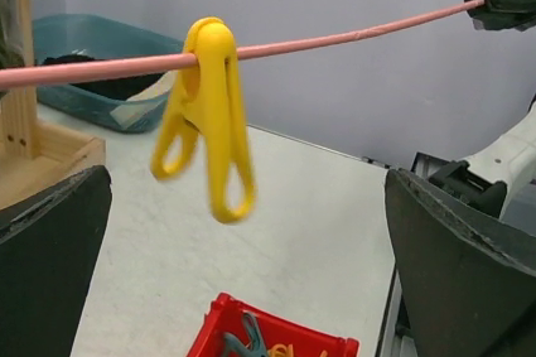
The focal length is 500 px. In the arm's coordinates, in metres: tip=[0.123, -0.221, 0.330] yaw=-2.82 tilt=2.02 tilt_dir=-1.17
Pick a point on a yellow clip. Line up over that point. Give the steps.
Yellow clip: pixel (206, 102)
Spot straight below the gripper: below the picture
Error right in the picture ≈ -0.015 m
Error up in the picture ≈ 0.002 m
Picture right, in the arm's axes = (cos(yaw), sin(yaw)) = (cos(-2.82), sin(-2.82)) = (-0.949, -0.316)
Picture up, in the arm's axes = (-sin(yaw), cos(yaw)) = (0.316, -0.949)
Move = error right × picture right + error up × picture up = -0.015 × (-0.949, -0.316) + 0.002 × (0.316, -0.949) = (0.015, 0.003) m
New position = tip + move = (0.123, -0.221) + (0.015, 0.003) = (0.138, -0.218) m
Distance to move = √(0.015² + 0.003²) = 0.015 m
Already lined up (within 0.02 m)? 0.015 < 0.02, so yes
